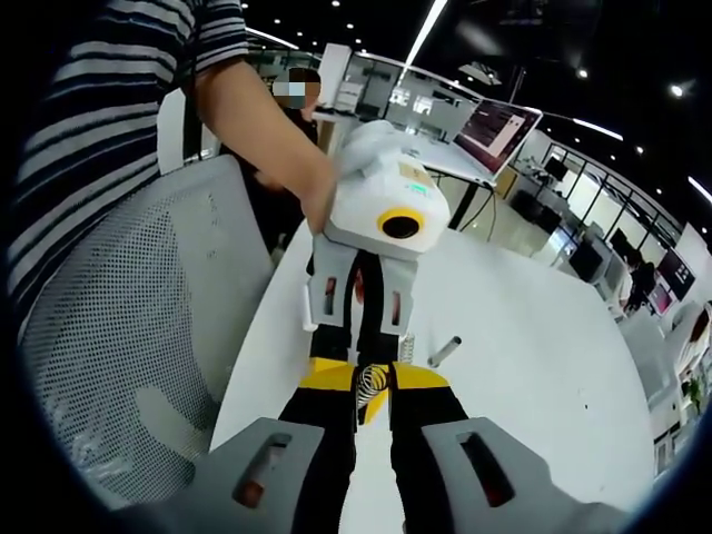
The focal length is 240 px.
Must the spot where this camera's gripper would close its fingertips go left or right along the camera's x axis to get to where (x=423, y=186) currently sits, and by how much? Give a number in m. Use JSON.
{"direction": "right", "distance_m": 0.029}

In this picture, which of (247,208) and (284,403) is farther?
(247,208)

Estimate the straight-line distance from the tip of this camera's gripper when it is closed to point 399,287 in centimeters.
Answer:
7.1

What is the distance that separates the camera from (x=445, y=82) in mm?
3888

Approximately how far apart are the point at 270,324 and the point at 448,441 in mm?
248

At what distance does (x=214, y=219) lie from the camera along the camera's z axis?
0.208 m

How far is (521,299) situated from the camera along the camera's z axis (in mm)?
436

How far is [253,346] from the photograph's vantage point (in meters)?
0.226

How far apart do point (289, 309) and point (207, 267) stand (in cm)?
11.5

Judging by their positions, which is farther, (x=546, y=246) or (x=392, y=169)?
(x=546, y=246)

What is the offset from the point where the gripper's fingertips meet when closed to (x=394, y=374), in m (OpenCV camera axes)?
(0.009, -0.012, -0.029)

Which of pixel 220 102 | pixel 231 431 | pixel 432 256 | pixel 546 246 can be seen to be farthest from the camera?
pixel 546 246

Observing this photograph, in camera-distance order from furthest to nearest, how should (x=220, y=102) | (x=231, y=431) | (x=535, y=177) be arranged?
(x=535, y=177) > (x=220, y=102) > (x=231, y=431)

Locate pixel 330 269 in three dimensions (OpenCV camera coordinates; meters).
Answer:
(-0.024, 0.004, 0.160)

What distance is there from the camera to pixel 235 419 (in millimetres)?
160

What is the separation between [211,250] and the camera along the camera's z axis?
8.19 inches

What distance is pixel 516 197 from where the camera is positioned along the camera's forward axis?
4.061m

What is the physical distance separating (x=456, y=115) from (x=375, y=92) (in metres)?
1.883

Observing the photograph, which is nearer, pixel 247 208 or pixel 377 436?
pixel 377 436

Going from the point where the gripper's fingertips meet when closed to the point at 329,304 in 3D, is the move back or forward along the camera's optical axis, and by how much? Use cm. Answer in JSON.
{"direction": "forward", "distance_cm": 2.7}

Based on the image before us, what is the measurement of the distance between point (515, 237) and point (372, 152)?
12.268ft

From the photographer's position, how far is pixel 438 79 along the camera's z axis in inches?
152.26

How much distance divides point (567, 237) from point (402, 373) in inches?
223.56

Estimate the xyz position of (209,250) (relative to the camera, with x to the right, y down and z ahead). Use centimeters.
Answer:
(-16.1, -1.3, 20.4)

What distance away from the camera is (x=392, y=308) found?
16.9 centimetres

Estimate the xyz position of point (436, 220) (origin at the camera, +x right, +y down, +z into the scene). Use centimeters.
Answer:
(4.2, -2.5, 13.4)

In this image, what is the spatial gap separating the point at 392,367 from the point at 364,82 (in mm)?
5713
